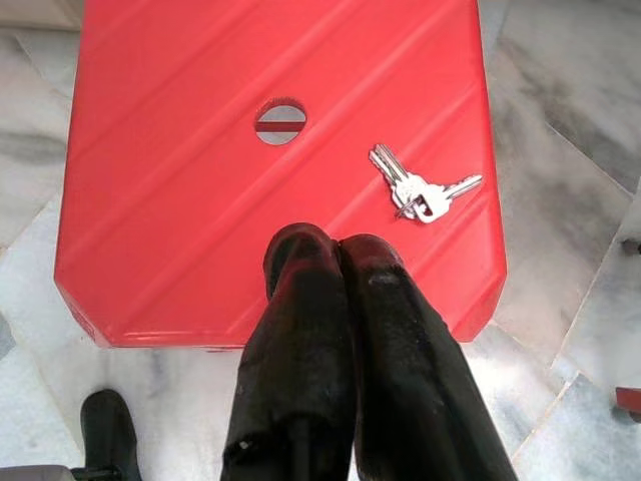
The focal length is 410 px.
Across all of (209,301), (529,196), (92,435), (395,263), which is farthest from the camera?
(529,196)

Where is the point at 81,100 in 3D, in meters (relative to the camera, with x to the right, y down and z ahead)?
(-0.142, -0.084, 0.243)

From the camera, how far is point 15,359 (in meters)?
0.636

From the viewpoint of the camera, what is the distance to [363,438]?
0.062 meters

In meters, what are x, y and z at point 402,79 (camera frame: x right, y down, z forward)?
(0.053, -0.095, 0.240)

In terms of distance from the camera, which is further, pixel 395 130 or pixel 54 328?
pixel 54 328

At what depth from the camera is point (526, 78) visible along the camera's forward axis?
72.0 centimetres

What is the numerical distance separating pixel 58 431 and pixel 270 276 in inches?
27.85

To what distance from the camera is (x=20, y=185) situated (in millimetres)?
690

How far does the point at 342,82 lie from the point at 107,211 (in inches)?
6.18

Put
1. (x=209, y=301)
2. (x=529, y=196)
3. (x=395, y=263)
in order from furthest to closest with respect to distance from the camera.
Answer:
1. (x=529, y=196)
2. (x=209, y=301)
3. (x=395, y=263)

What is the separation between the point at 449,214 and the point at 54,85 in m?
0.792

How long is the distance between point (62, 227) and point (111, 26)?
0.430 ft

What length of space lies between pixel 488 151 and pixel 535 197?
523 mm

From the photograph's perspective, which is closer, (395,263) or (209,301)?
(395,263)

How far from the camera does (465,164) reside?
0.229 m

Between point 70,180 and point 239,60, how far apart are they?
12.3 centimetres

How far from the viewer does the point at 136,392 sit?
0.624m

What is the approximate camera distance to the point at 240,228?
22.5 cm

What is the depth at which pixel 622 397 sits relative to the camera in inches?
23.78

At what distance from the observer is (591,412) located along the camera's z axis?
0.615 metres

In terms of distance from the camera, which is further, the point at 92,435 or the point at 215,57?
the point at 92,435

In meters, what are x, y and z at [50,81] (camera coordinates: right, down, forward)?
(-0.484, -0.286, 0.729)
